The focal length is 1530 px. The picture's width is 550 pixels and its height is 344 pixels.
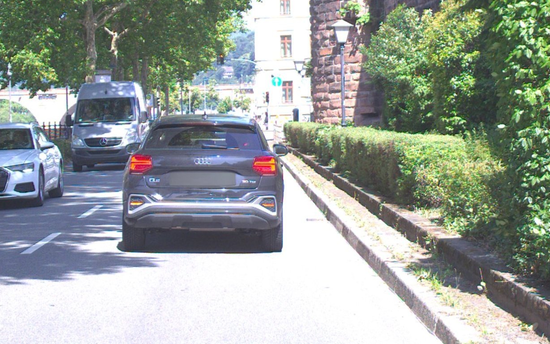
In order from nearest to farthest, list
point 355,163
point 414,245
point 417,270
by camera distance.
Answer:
point 417,270 → point 414,245 → point 355,163

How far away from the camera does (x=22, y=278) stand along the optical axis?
13986 mm

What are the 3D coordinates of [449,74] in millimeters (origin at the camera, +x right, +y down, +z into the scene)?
(4820, -2687, 42310)

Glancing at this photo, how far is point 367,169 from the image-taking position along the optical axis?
27.4 metres

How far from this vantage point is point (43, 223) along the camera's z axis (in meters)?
21.3

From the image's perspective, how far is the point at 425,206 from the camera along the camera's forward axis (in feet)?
62.6

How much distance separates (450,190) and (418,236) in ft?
4.35

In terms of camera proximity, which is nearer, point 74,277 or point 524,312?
point 524,312

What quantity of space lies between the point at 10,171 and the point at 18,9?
163 feet

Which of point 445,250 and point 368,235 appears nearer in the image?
point 445,250

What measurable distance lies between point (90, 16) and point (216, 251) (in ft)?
186

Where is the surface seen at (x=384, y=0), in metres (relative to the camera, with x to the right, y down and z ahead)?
(5.27, -8.16, 73.37)

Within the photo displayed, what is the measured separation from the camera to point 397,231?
57.6 feet

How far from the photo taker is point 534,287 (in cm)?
1019

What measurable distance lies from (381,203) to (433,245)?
6678 millimetres

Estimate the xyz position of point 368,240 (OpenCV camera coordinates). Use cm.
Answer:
(105, 76, 1729)

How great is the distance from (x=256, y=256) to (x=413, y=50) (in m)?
31.9

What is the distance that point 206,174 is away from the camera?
52.9 ft

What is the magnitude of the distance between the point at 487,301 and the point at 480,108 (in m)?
30.3

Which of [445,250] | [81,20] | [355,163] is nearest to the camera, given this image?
[445,250]

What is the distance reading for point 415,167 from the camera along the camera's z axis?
62.9ft

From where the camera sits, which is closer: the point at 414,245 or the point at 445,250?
the point at 445,250

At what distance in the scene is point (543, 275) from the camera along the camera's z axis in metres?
10.6
